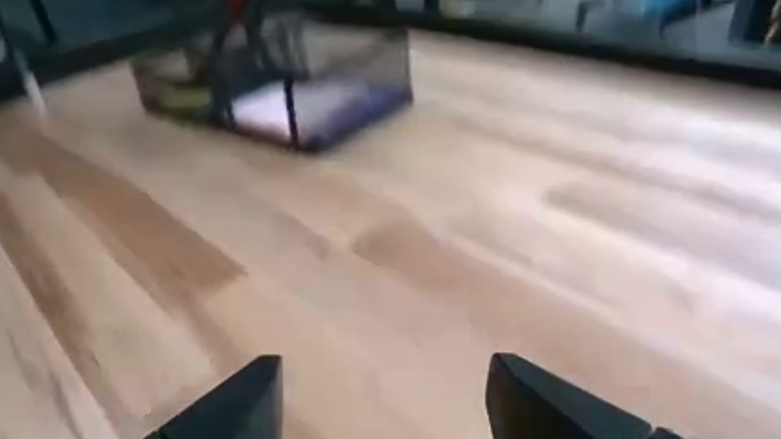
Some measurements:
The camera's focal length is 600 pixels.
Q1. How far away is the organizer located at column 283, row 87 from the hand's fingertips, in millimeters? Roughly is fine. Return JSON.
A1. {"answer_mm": 347}

